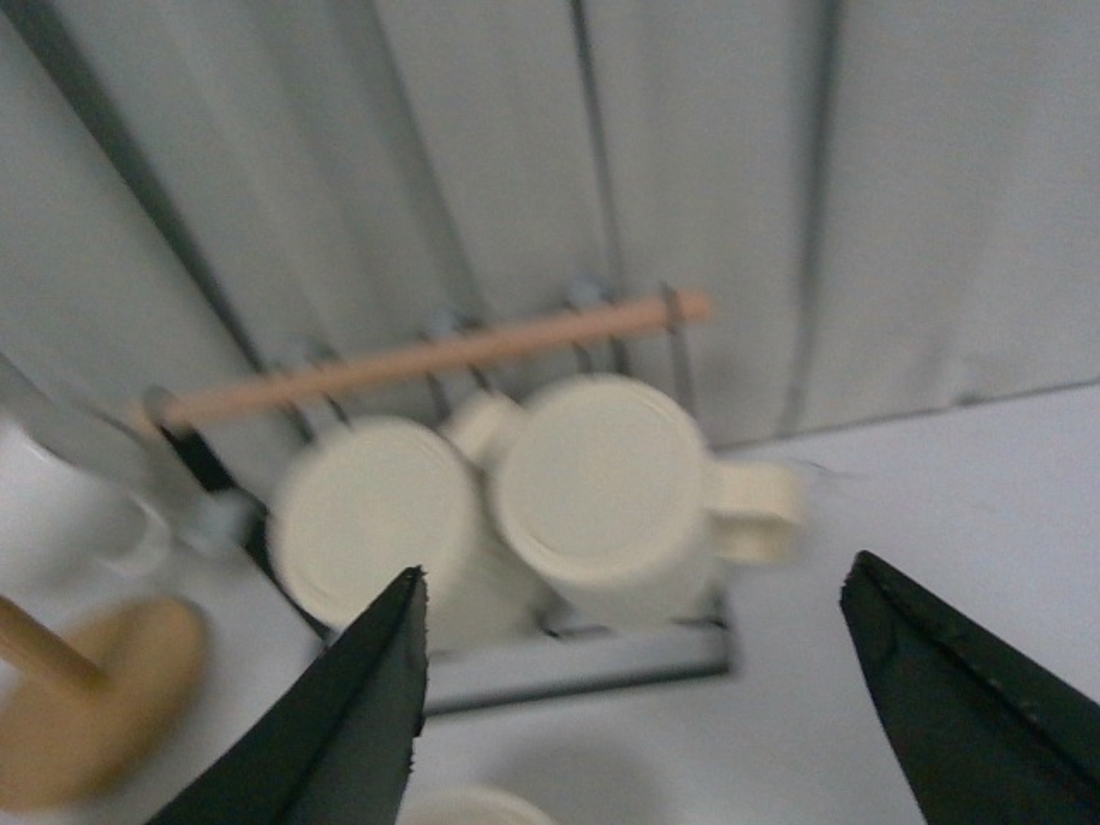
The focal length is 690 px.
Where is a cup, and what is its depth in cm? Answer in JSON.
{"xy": [612, 499], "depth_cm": 22.3}
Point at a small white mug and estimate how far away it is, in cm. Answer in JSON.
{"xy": [74, 471], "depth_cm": 33.5}
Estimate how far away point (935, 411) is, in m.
0.424
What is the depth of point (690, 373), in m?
0.372
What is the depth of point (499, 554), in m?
0.232
